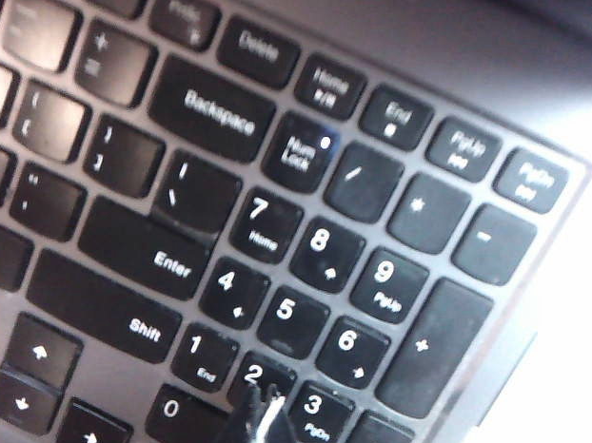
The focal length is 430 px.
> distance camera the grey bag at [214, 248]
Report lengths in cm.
I don't see a grey bag.
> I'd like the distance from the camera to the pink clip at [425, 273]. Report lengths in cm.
I don't see any pink clip in this image.
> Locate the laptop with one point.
[435, 348]
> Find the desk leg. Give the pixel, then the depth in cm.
I can't answer that: there isn't a desk leg in the photo.
